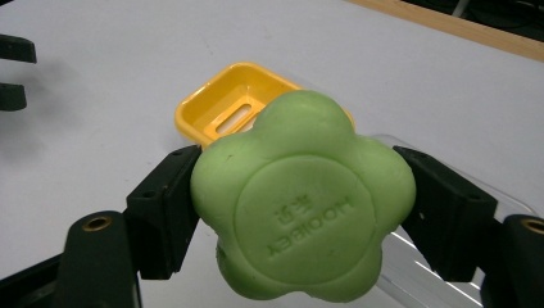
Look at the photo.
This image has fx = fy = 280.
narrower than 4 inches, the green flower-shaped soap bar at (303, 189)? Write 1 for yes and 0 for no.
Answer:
1
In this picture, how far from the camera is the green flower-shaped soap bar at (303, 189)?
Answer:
2.6 inches
